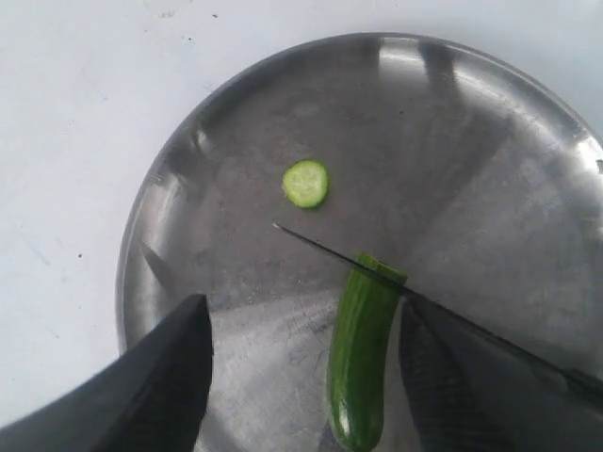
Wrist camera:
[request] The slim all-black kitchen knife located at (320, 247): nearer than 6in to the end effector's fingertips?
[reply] Yes
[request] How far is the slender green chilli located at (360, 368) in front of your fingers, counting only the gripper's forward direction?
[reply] 6cm from the fingertips.
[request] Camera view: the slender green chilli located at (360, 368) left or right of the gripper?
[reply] Right.
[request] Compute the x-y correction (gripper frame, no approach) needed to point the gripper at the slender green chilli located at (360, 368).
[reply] Go 2cm to the right and 6cm down.
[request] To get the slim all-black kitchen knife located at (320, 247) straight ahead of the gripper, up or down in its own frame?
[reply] You'd move down.
